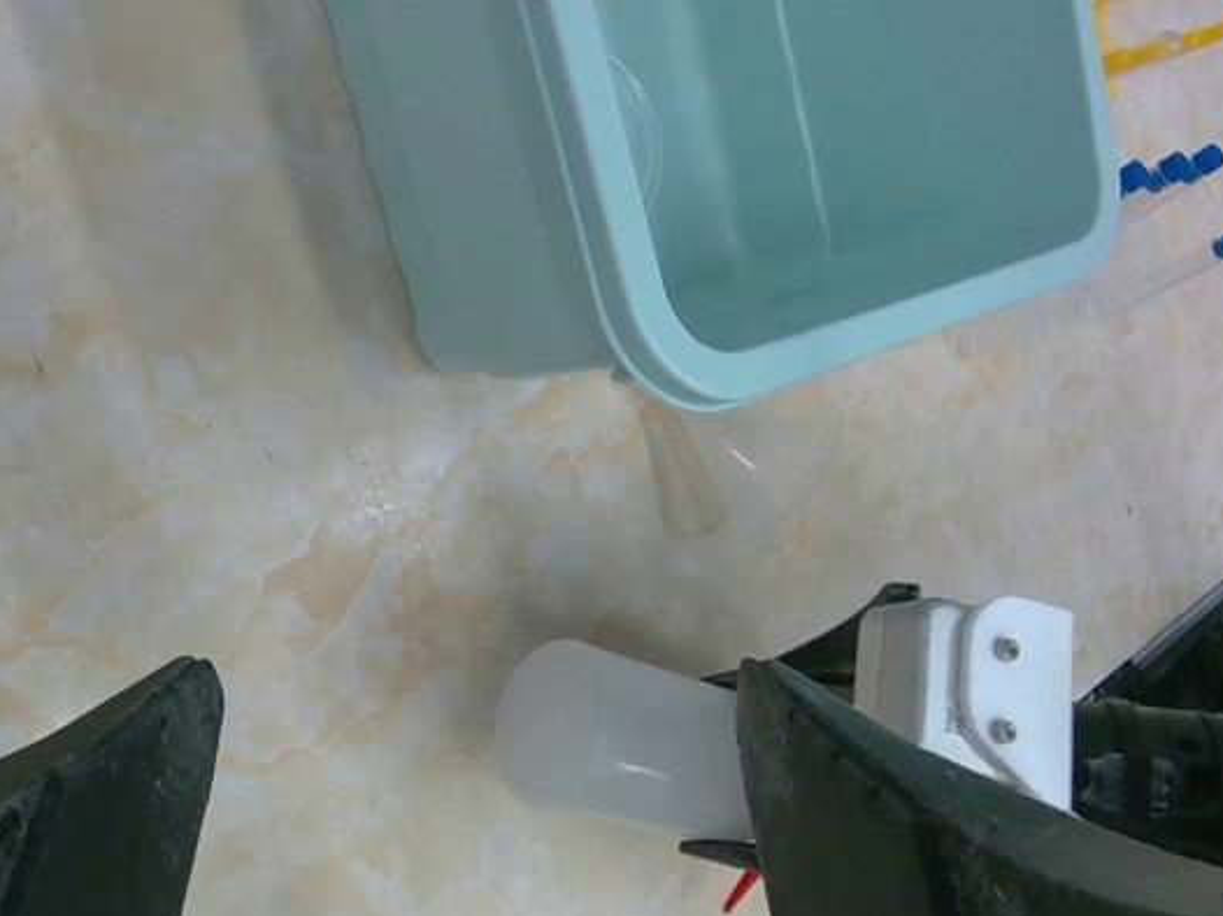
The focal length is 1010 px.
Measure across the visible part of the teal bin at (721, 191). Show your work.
Real size ≈ 23.6 cm
Edge pixels: (384, 204), (1117, 204)
Size in pixels = 1117 - 384 = 733 px
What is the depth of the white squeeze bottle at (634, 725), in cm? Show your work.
Real size ≈ 5.5 cm
Edge pixels: (615, 819), (647, 665)
Size in pixels = sqrt((647 - 615)^2 + (819 - 665)^2) = 157 px
Distance = focal length * real size / size in pixels = 1010 * 5.5 / 157 = 35.4 cm
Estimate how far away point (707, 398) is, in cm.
23.5
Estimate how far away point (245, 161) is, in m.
0.33
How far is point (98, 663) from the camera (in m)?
0.30
